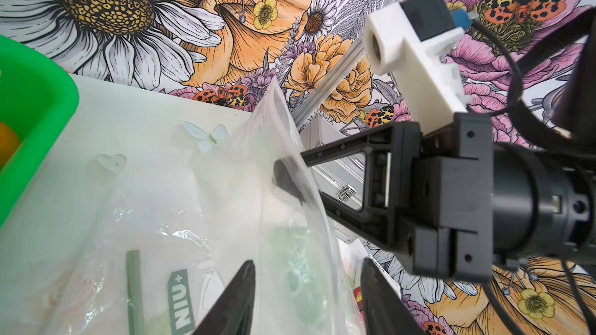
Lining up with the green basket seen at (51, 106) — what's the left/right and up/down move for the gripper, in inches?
Left: 10.4 inches, up: 0.8 inches
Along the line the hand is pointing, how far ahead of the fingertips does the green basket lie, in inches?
About 6.3 inches
